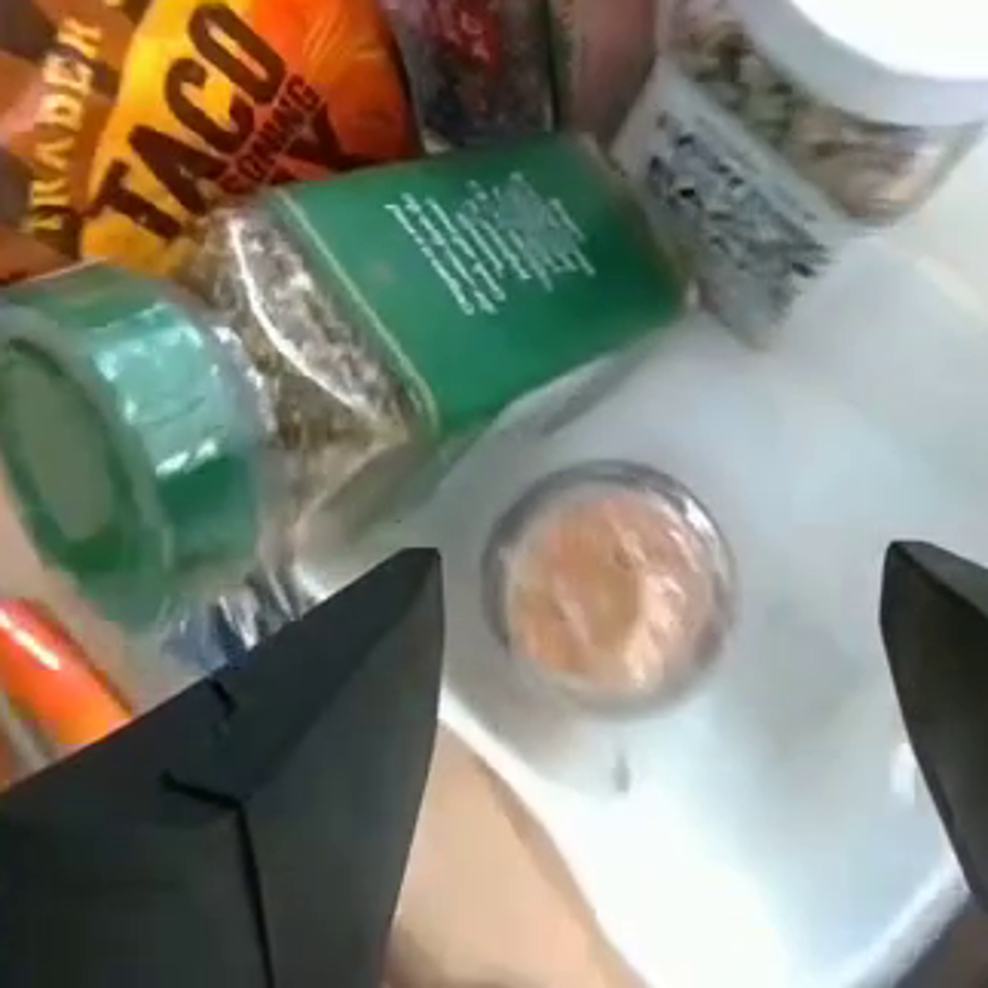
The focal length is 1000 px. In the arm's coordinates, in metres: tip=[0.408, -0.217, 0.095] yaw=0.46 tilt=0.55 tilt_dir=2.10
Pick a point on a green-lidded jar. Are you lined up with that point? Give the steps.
Green-lidded jar: pixel (234, 405)
Where the gripper would land: (678, 605)
Gap right in the image ≈ -0.049 m
Gap up in the image ≈ 0.021 m
Image right, in the arm's axes = (cos(yaw), sin(yaw)) = (cos(0.46), sin(0.46)) = (0.896, 0.444)
Image up, in the arm's axes = (-sin(yaw), cos(yaw)) = (-0.444, 0.896)
Move = gap right × image right + gap up × image up = -0.049 × (0.896, 0.444) + 0.021 × (-0.444, 0.896) = (-0.053, -0.003) m
New position = tip + move = (0.408, -0.217) + (-0.053, -0.003) = (0.355, -0.220) m
Length of the move = √((-0.053)² + (-0.003)²) = 0.053 m
Lined up (within 0.02 m)? 0.053 ≥ 0.02, so no
